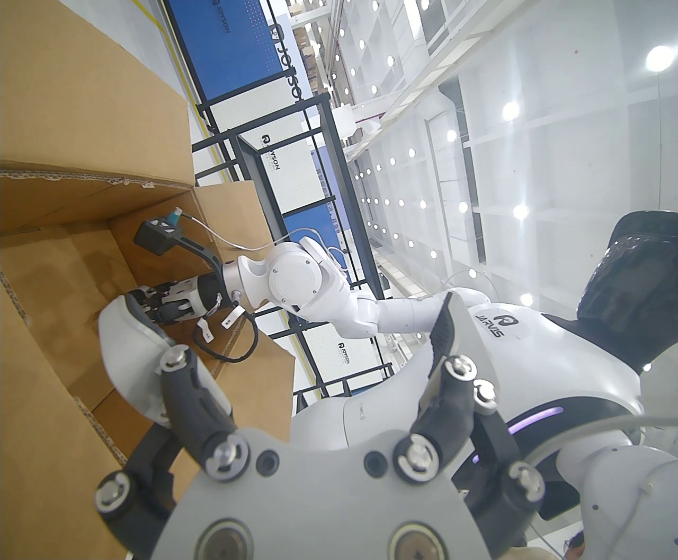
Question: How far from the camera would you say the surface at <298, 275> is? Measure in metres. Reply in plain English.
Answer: The distance between the lens and the surface at <298, 275> is 0.343 m.

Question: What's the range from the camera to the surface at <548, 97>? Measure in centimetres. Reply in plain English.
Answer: The surface at <548, 97> lies at roughly 343.4 cm from the camera.

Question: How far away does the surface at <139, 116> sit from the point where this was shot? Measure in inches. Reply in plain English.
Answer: Relative to the camera, the surface at <139, 116> sits at a depth of 9.9 in.

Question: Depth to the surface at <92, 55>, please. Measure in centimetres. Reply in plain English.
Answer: Measured from the camera, the surface at <92, 55> is 18.2 cm away.

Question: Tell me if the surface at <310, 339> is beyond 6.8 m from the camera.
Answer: No

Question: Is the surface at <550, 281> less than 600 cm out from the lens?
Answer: Yes

